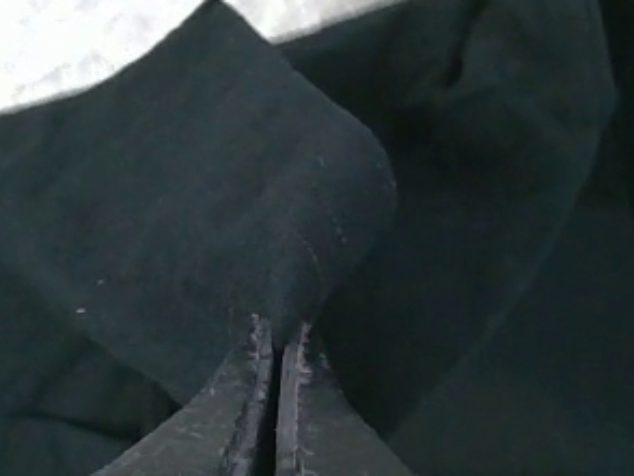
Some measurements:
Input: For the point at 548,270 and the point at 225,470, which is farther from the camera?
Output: The point at 548,270.
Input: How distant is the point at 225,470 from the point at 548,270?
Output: 235mm.
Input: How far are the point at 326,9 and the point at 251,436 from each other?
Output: 268mm.
